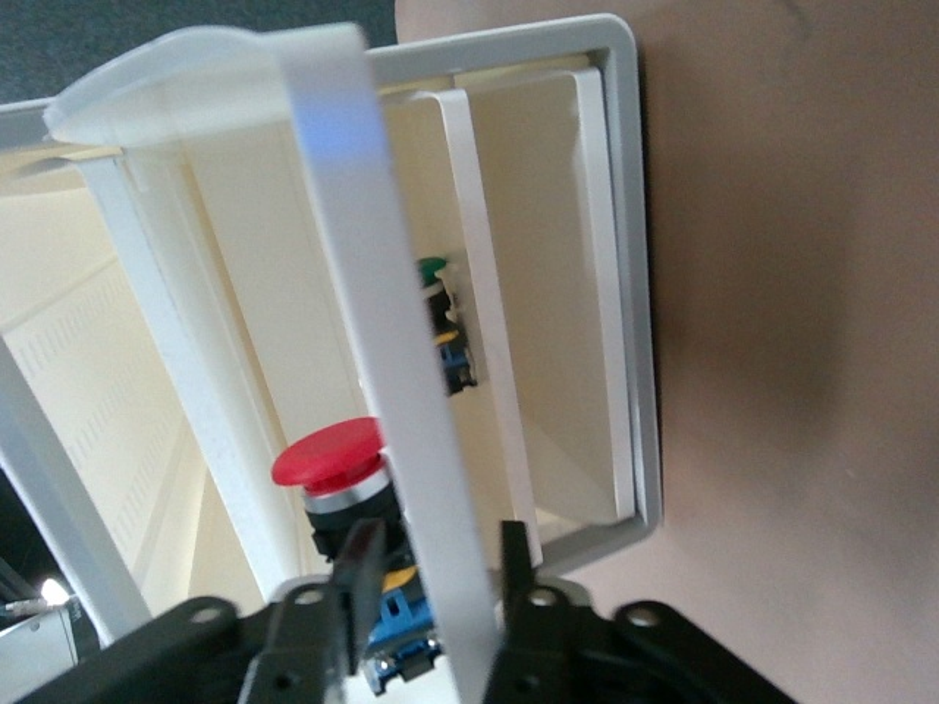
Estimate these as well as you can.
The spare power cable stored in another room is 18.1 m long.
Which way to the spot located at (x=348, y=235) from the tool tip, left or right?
left

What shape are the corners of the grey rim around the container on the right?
Rounded

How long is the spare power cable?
18.1 m

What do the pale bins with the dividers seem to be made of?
Plastic

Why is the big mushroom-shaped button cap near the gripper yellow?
That button cap is actually red, not yellow.

